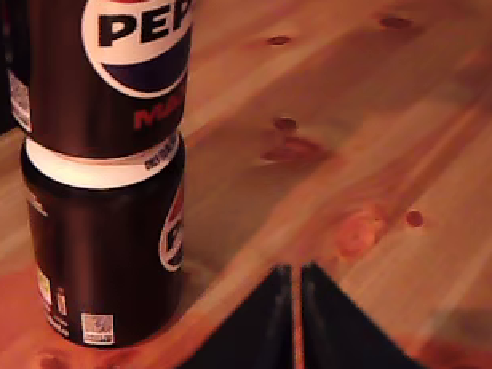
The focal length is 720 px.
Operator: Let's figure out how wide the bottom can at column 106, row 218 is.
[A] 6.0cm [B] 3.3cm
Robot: A
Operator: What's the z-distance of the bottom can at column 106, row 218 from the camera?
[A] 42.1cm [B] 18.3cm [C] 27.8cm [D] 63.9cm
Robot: C
